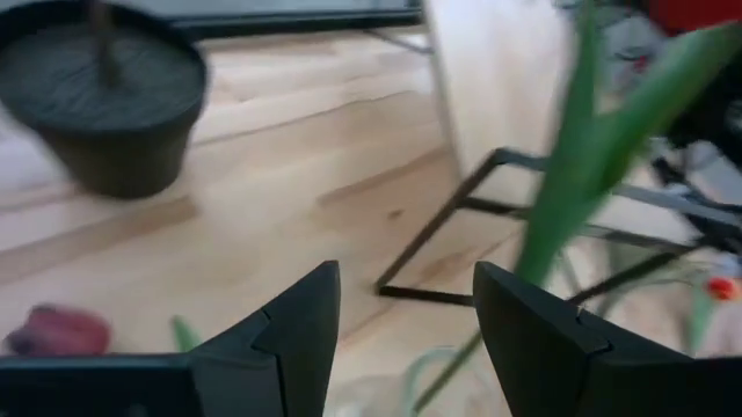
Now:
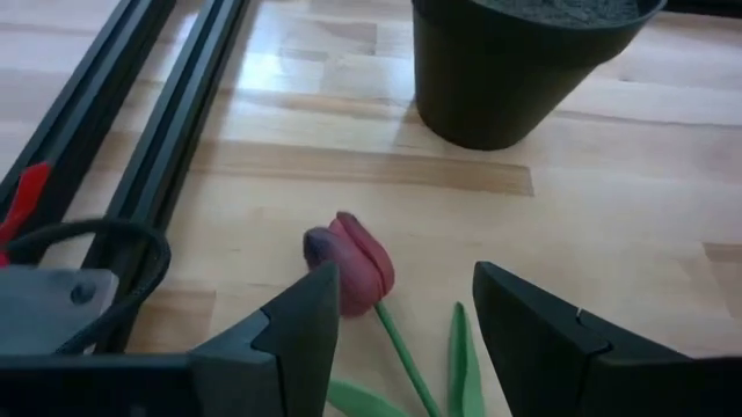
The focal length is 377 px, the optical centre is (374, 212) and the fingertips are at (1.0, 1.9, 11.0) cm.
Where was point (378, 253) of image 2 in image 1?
[86, 320]
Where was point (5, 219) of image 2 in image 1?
out of view
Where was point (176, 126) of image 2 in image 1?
out of view
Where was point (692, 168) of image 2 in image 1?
[305, 150]
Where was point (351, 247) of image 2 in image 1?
[54, 330]
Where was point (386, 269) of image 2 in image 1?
[100, 328]
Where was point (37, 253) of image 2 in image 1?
out of view
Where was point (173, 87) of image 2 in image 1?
out of view
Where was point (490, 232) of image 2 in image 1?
[179, 256]
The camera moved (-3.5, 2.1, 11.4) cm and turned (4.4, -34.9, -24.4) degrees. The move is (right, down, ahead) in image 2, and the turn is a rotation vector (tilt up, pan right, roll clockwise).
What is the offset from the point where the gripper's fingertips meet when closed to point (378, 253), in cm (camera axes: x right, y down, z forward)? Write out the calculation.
Match in image 1: (86, 320)
Lens distortion: too large to triangulate
Estimated depth ≈ 17.9 cm
Right of the camera = (x - centre x) * depth / focal length = (378 - 374) * 17.9 / 377 = 0.2 cm
Down from the camera = (y - centre y) * depth / focal length = (253 - 212) * 17.9 / 377 = 1.9 cm
Offset = (right, down, depth) - fingertips = (0.2, 1.9, 17.9) - (1.0, 1.9, 11.0) = (-0.8, 0.0, 6.9) cm
Between the fingers? no
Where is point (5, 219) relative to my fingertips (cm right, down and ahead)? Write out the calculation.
Match in image 1: out of view, so can't triangulate
Estimated depth ≈ 18.1 cm
Right of the camera ≈ -18.0 cm
Down from the camera ≈ 0.3 cm
Offset = (right, down, depth) - fingertips = (-18.0, 0.3, 18.1) - (1.0, 1.9, 11.0) = (-19.0, -1.6, 7.1) cm
Between the fingers? no
